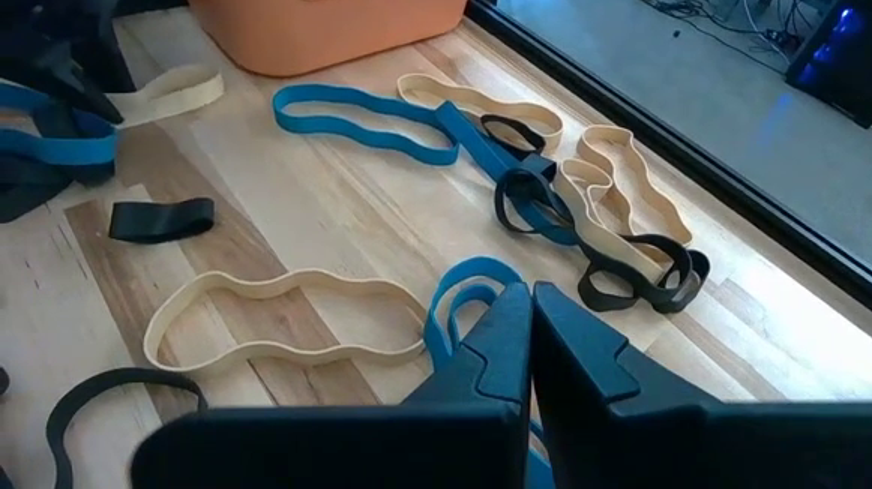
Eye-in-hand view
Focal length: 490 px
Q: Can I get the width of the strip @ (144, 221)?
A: around 2 cm
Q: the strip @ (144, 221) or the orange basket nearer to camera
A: the strip
